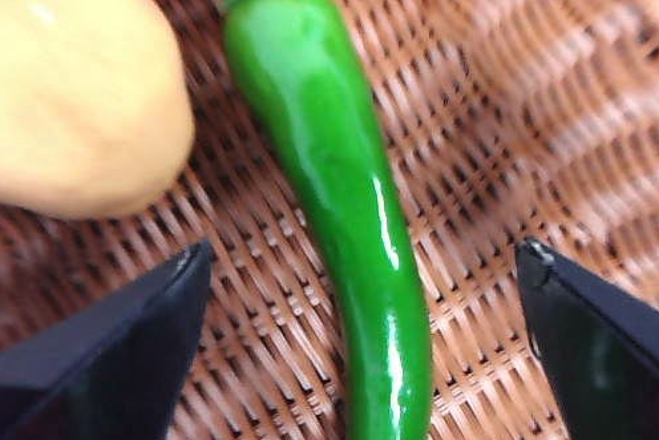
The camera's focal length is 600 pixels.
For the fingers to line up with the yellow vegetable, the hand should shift 6.6 cm to the left.
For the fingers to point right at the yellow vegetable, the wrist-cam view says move up.
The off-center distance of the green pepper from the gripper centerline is 0.7 cm to the left.
